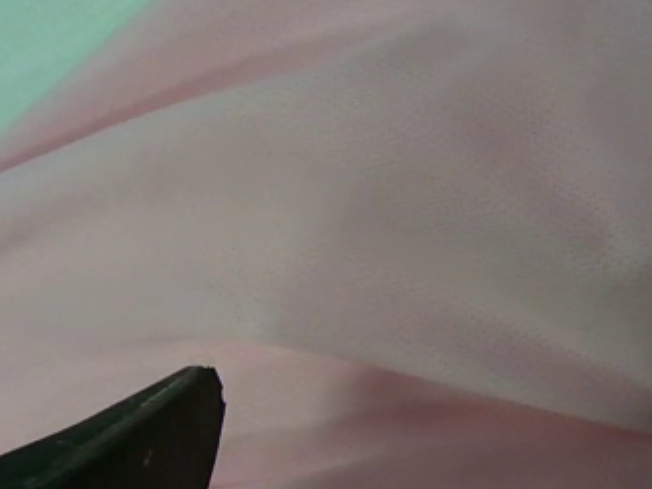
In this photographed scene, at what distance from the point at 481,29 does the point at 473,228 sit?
0.127ft

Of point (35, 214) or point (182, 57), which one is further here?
point (35, 214)

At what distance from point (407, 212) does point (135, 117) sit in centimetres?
7.7

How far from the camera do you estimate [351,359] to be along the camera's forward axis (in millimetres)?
175

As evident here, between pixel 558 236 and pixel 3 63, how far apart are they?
0.580 feet

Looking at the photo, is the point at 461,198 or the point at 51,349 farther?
the point at 51,349

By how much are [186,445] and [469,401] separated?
0.197 ft

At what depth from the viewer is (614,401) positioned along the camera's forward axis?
5.72 inches

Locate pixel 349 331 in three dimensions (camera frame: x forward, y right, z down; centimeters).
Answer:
(17.0, 0.5, 1.9)

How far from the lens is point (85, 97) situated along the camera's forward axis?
0.692ft

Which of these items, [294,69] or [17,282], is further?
[17,282]

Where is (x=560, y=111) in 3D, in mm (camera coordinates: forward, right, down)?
(144, 44, -25)

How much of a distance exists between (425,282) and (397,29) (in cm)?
5.2

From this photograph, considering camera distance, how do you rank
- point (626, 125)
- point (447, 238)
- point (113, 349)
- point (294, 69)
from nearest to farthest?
point (626, 125) → point (447, 238) → point (294, 69) → point (113, 349)

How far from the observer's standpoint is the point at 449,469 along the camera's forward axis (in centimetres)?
16.1

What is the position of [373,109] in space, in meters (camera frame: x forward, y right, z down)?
(0.162, 0.010, -0.027)

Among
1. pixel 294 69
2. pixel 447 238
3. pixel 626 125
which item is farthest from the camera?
pixel 294 69

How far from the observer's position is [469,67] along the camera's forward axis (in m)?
0.153

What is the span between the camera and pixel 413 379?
169 millimetres

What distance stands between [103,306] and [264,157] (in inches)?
2.56

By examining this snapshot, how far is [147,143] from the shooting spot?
0.195 meters

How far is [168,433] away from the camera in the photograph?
12.7 cm

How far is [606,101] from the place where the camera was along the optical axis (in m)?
0.138
